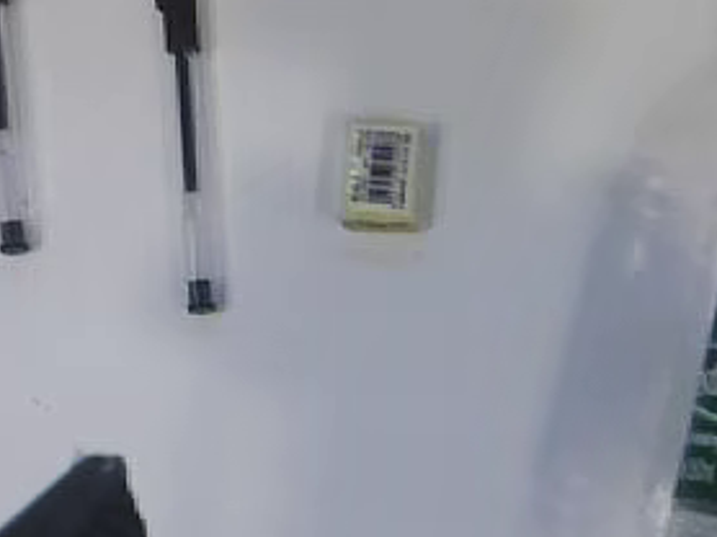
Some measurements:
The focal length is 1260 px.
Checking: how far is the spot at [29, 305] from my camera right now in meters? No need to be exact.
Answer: 0.39
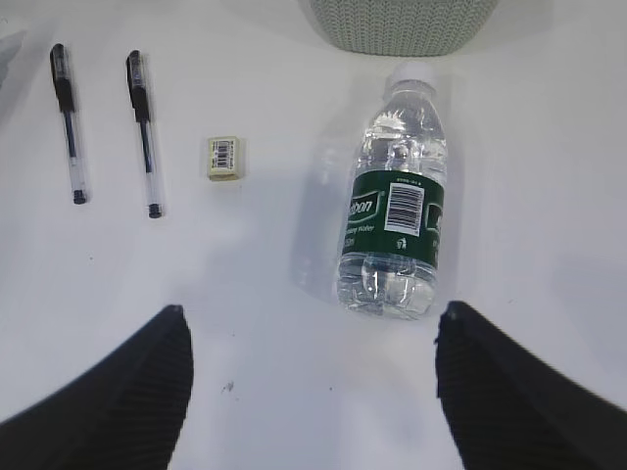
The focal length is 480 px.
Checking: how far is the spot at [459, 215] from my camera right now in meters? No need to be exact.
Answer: 0.34
